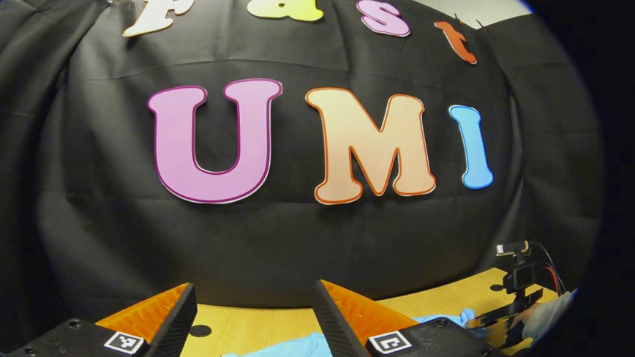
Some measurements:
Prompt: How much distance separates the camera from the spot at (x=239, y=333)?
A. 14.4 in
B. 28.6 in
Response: A

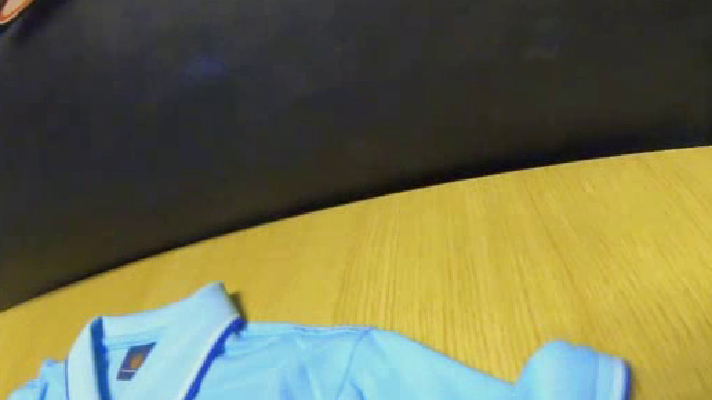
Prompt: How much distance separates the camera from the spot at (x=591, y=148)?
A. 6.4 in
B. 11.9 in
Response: B

